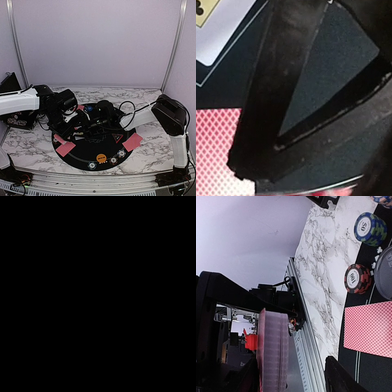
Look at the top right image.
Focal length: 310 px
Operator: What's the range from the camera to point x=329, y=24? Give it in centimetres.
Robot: 18.1 cm
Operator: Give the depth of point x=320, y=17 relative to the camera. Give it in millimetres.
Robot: 79 mm
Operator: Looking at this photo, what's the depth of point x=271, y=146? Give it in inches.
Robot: 3.6 in
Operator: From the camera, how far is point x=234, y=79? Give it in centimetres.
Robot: 17.3 cm
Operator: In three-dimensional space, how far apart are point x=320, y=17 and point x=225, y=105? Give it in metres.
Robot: 0.109 m
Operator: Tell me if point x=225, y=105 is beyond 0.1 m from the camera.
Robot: yes
